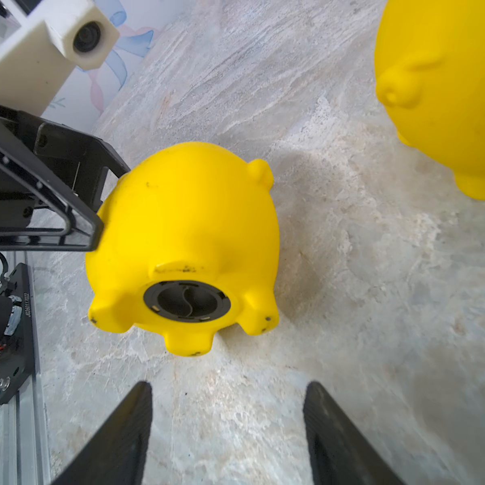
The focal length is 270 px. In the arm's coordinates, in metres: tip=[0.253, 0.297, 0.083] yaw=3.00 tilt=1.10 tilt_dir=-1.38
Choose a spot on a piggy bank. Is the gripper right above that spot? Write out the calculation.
Piggy bank: at (181, 266)
Going straight down, the gripper lands at: (301, 405)
Gap right in the picture: about -0.014 m
Gap up in the picture: about 0.043 m
Picture right, in the arm's axes = (cos(yaw), sin(yaw)) = (cos(3.00), sin(3.00)) = (-0.990, 0.141)
Picture up, in the arm's axes = (-sin(yaw), cos(yaw)) = (-0.141, -0.990)
Move = gap right * picture right + gap up * picture up = -0.014 * (-0.990, 0.141) + 0.043 * (-0.141, -0.990) = (0.008, -0.045) m
New position = tip + move = (0.253, 0.297) + (0.008, -0.045) = (0.261, 0.252) m
Length of the move = sqrt(0.008^2 + (-0.045)^2) = 0.046 m
Lined up (within 0.02 m)? 0.046 >= 0.02, so no
